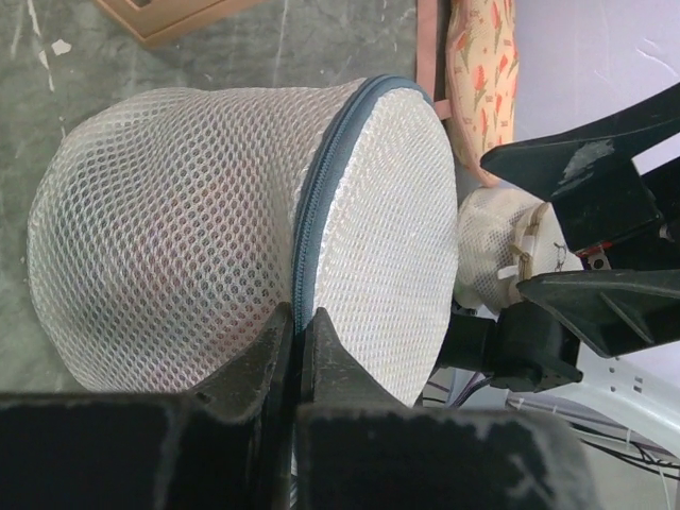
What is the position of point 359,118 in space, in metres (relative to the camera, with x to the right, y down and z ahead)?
(0.006, -0.040, 0.136)

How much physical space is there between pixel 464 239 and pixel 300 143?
1.407 feet

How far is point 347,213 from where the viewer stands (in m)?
0.14

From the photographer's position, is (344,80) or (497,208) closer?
(344,80)

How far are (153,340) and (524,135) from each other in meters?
0.69

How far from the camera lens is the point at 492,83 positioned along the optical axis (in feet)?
1.77

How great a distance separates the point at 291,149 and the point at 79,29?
0.16m

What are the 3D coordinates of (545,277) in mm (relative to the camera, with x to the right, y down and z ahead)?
(93, 10, 210)

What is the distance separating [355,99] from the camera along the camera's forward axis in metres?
0.14

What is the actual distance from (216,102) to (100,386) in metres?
0.13

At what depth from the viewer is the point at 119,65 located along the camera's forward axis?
23.5cm

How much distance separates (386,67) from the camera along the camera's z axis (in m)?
0.45

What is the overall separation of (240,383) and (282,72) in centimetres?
29.7

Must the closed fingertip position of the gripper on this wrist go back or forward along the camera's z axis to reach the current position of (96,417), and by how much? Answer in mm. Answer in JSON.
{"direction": "back", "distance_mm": 116}

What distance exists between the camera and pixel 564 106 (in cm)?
66.9

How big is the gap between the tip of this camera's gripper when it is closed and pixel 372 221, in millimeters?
40

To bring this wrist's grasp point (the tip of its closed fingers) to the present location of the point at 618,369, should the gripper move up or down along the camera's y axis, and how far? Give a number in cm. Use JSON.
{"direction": "down", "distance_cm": 9.6}

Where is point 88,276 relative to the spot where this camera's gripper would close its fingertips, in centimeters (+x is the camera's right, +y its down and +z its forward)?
(-8.1, -1.0, 1.6)

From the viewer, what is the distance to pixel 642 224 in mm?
259

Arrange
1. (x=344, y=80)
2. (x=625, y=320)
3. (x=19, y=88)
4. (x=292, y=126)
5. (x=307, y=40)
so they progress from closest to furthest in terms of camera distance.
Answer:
(x=292, y=126), (x=19, y=88), (x=625, y=320), (x=307, y=40), (x=344, y=80)

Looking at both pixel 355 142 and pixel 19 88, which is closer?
pixel 355 142

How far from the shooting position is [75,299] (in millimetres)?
172

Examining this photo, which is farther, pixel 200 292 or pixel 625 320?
pixel 625 320

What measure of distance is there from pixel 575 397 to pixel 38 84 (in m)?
0.51

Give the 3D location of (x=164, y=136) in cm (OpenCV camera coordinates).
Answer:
(-6.4, -4.3, 16.5)

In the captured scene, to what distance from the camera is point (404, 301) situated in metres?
0.20

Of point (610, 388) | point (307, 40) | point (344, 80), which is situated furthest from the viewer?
point (610, 388)
